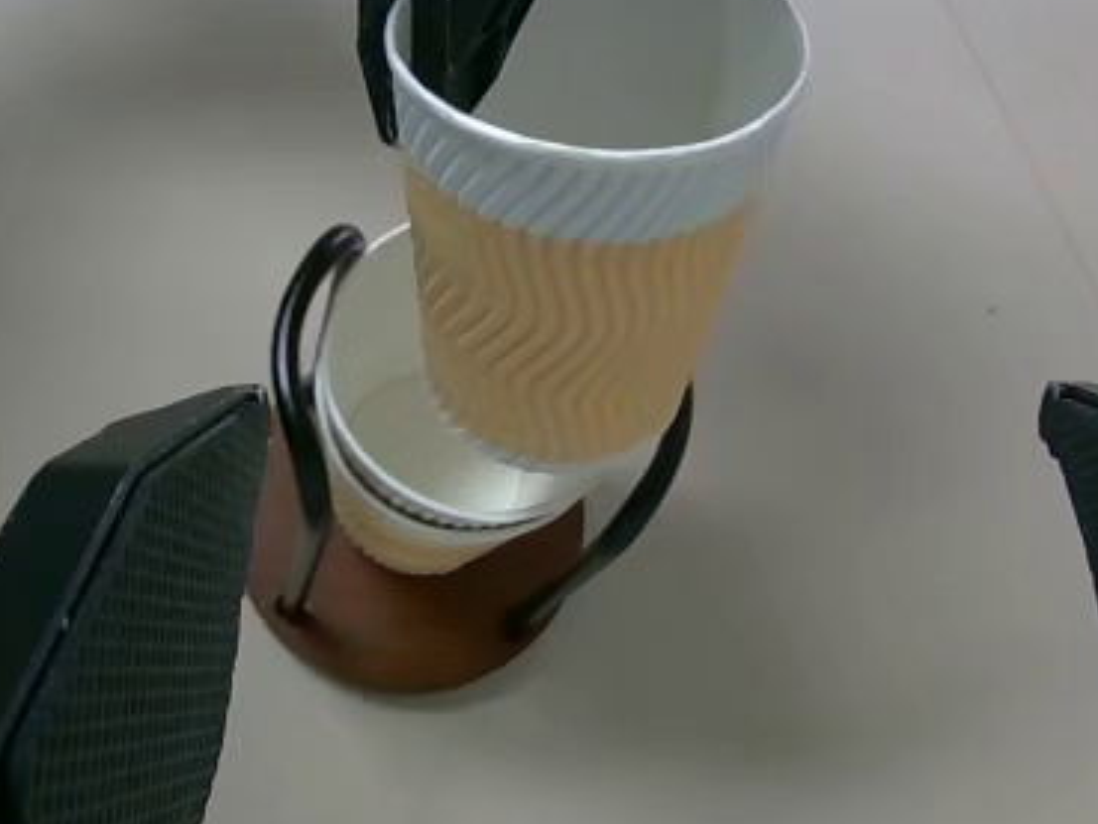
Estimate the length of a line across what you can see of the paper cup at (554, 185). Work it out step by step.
Actual size ≈ 6.3 cm
Edge pixels: (399, 128), (739, 254)
Apparent size = sqrt((739 - 399)^2 + (254 - 128)^2) = 363 px
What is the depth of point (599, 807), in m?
0.328
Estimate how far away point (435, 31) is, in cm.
19.0
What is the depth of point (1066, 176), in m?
0.474
